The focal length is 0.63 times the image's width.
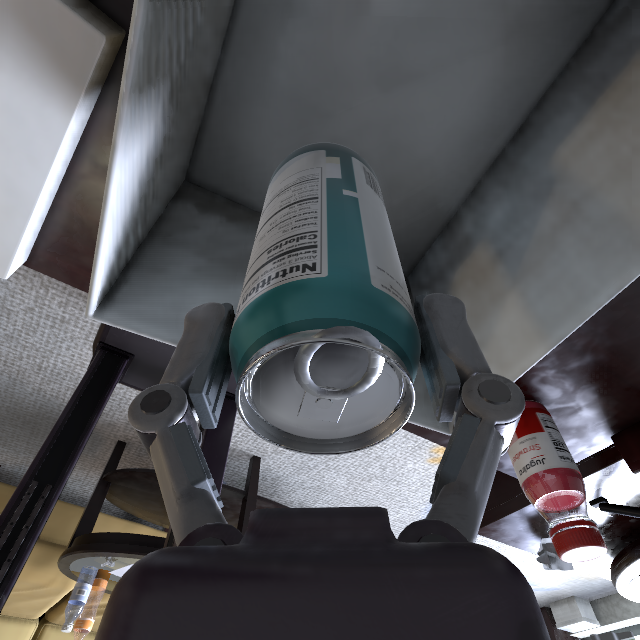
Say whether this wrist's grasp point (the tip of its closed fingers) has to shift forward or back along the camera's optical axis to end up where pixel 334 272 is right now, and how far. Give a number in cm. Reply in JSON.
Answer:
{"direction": "back", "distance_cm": 2.0}

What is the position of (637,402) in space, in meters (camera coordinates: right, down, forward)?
(0.356, 0.092, 0.464)

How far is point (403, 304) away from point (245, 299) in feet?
0.135

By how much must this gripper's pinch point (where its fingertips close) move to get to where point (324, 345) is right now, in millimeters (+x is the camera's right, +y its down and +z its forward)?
(0, 2, -27)

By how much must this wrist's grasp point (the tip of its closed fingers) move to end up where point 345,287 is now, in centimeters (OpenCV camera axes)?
(0.5, -1.1, -2.3)

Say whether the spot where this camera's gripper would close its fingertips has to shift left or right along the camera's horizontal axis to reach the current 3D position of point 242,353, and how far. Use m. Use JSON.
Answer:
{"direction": "left", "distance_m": 0.020}

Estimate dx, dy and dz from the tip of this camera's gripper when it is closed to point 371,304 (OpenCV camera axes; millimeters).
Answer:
(11, -7, -23)

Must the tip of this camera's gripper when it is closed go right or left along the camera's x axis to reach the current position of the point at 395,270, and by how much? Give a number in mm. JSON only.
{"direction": "right", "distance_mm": 20}

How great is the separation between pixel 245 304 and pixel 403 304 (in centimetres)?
4.0

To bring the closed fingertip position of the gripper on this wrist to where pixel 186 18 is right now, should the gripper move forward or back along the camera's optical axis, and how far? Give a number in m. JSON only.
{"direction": "forward", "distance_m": 0.035}

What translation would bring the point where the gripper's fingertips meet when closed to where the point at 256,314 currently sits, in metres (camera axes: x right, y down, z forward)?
(-0.017, -0.005, -0.020)

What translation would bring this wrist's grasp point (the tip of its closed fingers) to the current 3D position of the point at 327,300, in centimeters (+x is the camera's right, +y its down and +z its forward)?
(0.0, -0.8, -2.5)

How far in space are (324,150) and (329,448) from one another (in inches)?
4.66

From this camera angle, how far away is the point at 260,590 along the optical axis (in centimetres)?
5.2

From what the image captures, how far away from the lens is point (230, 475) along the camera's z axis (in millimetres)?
2131

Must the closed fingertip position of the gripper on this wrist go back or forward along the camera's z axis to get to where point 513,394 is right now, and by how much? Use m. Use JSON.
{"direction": "back", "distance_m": 0.032}

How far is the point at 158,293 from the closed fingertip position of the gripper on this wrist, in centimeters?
12.4

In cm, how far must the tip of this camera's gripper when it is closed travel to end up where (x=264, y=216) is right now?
5.3

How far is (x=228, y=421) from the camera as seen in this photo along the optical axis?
4.061 feet

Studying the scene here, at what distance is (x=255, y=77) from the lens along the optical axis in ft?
0.854
